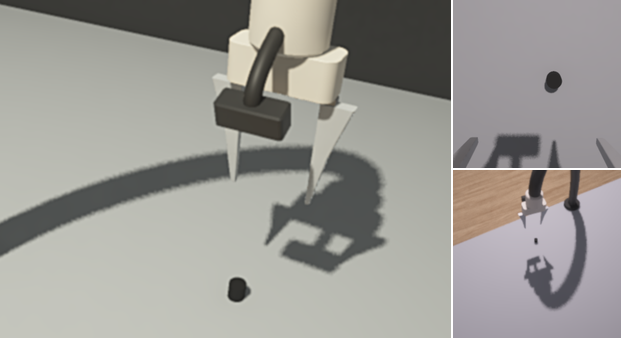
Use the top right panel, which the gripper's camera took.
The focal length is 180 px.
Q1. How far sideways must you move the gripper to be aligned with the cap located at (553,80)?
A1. 2.0 centimetres right.

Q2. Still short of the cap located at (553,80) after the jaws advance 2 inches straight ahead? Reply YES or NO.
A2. YES

